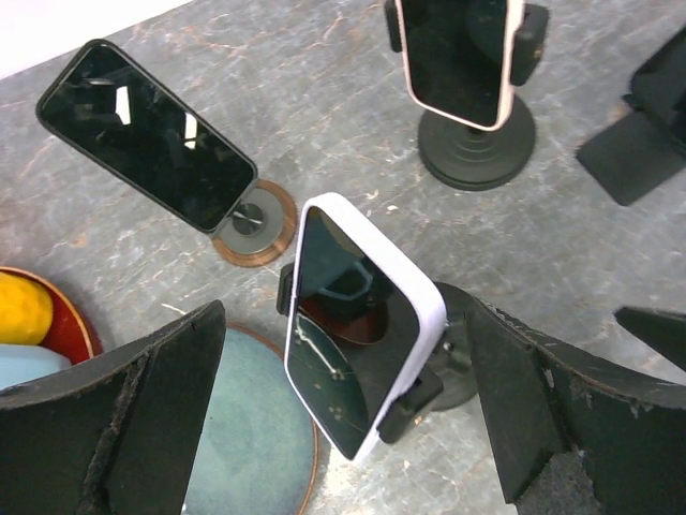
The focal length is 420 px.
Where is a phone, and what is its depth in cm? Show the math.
Location: (105, 106)
Opposite edges: (118, 176), (180, 100)
Size in pixels = sqrt((180 - 118)^2 + (176 - 100)^2) = 98 px
Real size ≈ 7.4 cm
Distance = focal length * real size / size in pixels = 420 * 7.4 / 98 = 31.7 cm
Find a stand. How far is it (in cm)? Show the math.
Location: (258, 231)
Opposite edges: (232, 263), (289, 195)
Size in pixels = sqrt((289 - 232)^2 + (263 - 195)^2) = 89 px
Real size ≈ 9.0 cm
Distance = focal length * real size / size in pixels = 420 * 9.0 / 89 = 42.5 cm
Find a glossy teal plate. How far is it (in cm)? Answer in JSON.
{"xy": [255, 458], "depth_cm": 37.4}
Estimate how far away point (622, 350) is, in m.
0.35
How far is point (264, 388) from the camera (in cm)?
38.4
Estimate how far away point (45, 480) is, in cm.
6.3
